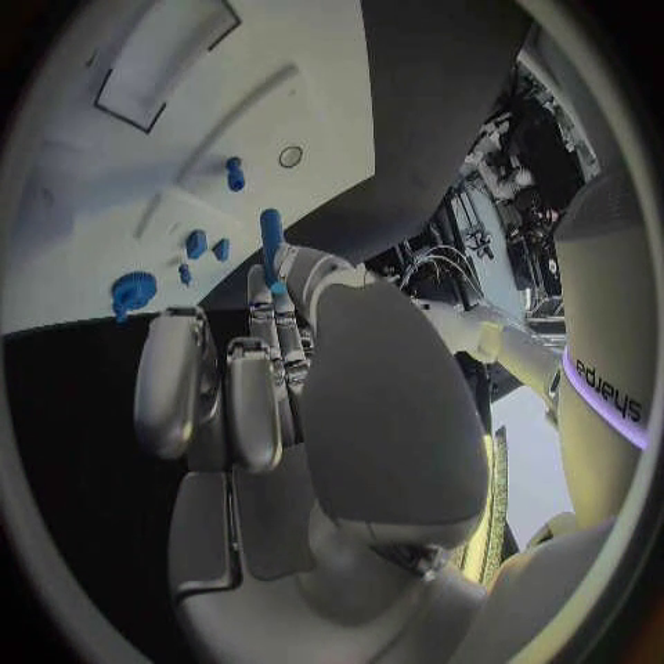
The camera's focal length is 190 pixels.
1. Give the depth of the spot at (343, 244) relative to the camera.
404 millimetres
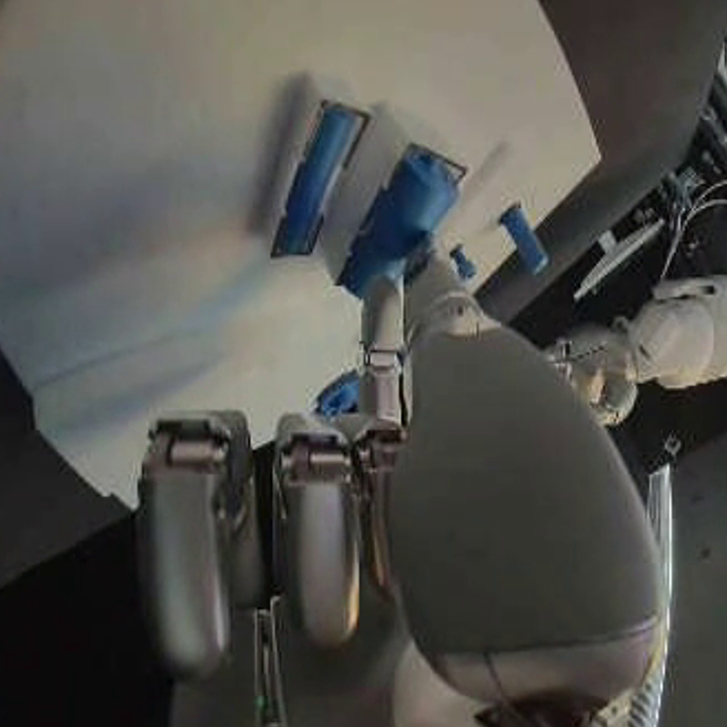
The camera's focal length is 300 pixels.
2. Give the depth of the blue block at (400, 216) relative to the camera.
115 millimetres
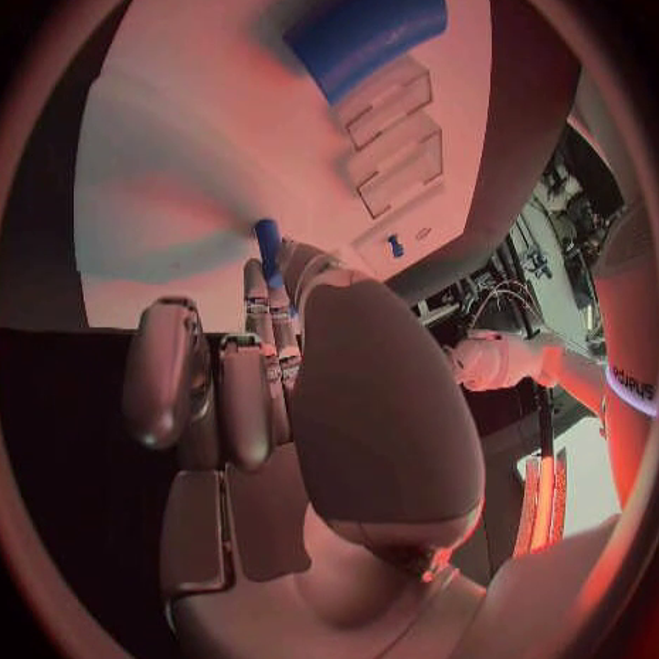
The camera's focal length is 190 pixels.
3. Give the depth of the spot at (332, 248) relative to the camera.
194 millimetres
